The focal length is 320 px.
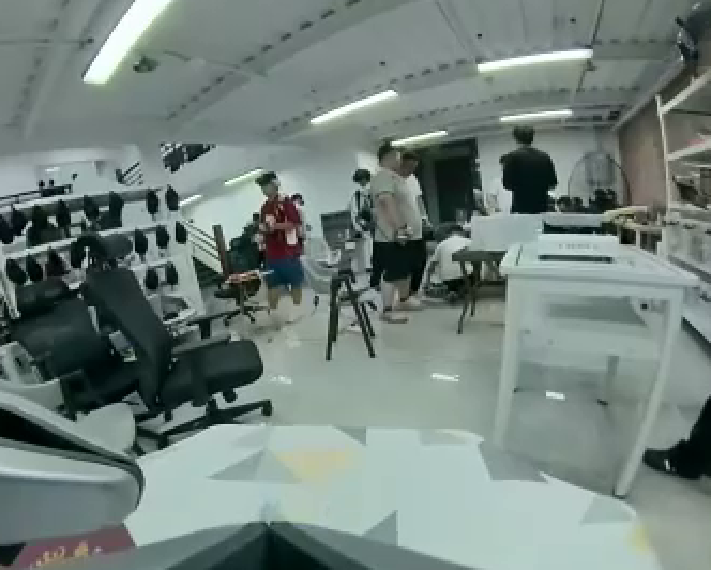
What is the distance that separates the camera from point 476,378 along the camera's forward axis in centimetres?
196.2

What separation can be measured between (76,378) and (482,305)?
3.555 metres

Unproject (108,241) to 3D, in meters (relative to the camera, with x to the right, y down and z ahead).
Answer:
(-1.054, -0.251, 1.174)

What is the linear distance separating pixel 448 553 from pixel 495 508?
0.210 ft

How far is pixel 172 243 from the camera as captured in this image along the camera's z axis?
133.83 inches

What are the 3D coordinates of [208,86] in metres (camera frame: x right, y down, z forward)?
(-1.554, -2.420, 3.422)

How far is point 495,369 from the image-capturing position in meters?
2.051

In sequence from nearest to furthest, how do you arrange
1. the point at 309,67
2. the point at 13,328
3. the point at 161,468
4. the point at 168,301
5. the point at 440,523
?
the point at 440,523, the point at 161,468, the point at 13,328, the point at 168,301, the point at 309,67

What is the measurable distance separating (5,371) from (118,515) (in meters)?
2.181

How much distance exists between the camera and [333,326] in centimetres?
248.7

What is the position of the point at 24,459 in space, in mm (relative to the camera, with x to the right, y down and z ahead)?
(-98, 48, 54)

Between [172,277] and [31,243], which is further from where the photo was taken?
[172,277]

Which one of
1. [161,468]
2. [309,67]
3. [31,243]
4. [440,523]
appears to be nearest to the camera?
[440,523]

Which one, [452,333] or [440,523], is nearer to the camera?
[440,523]

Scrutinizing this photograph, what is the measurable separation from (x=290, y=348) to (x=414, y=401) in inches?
53.52

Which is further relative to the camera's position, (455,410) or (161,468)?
(455,410)

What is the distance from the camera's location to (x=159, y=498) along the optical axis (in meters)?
0.250

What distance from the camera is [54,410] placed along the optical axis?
89.2 cm

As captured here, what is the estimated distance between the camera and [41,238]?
2109 mm

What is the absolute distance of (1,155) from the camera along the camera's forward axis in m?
2.170

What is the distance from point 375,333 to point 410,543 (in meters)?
2.743

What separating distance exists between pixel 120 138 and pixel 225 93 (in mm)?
1445

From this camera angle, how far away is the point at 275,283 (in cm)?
341.9
